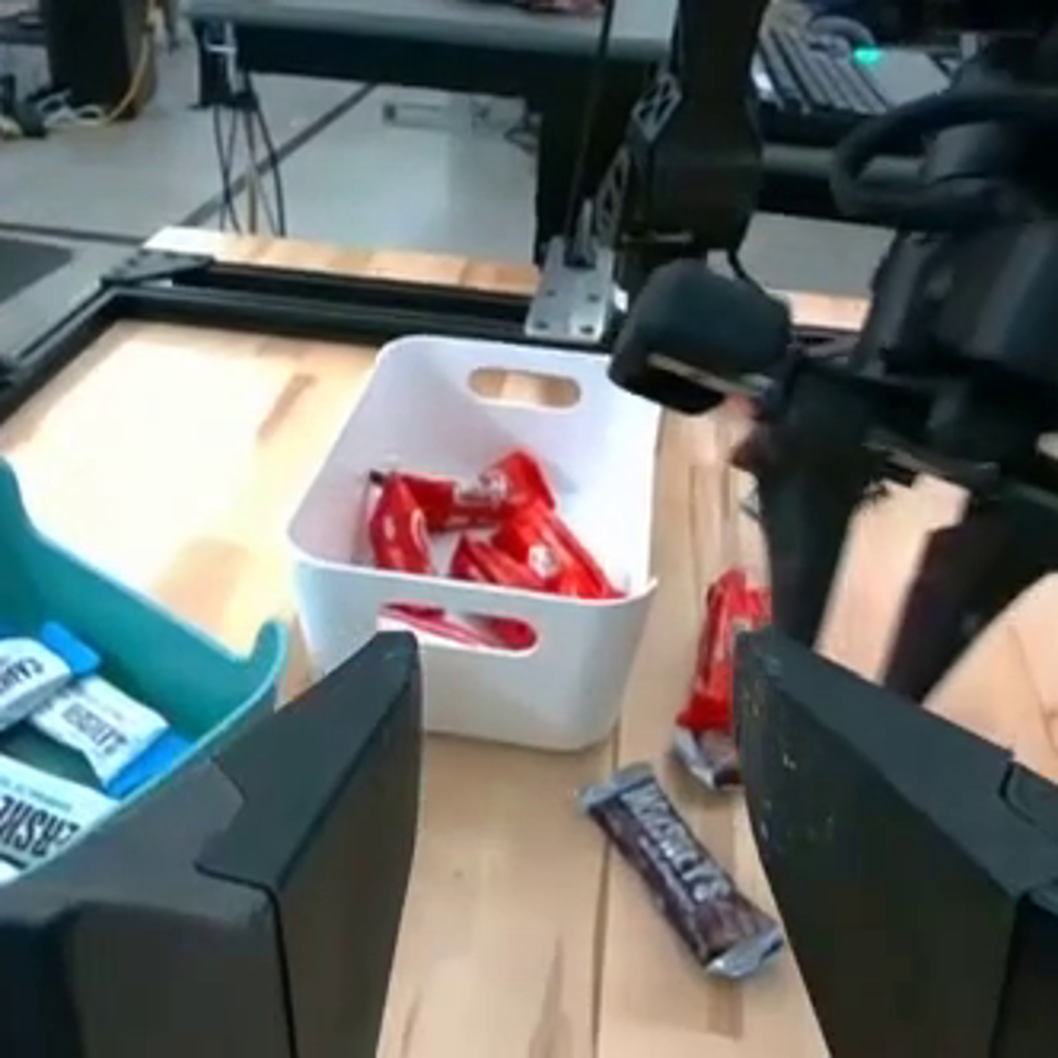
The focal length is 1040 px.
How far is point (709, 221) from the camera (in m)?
0.62
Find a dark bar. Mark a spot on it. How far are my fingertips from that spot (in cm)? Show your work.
Where the fingertips would meet: at (582, 674), depth: about 11.0 cm
Dark bar: at (696, 871), depth: about 35.0 cm
Ahead = object depth - fingertip depth = 35.0 - 11.0 = 24.0 cm
Right of the fingertips: about 6.1 cm
Down from the fingertips: about 10.9 cm
Distance = sqrt(ahead^2 + right^2 + down^2) = sqrt(24.0^2 + 6.1^2 + 10.9^2) = 27.1 cm
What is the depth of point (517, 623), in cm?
37.3
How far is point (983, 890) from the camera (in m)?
0.06
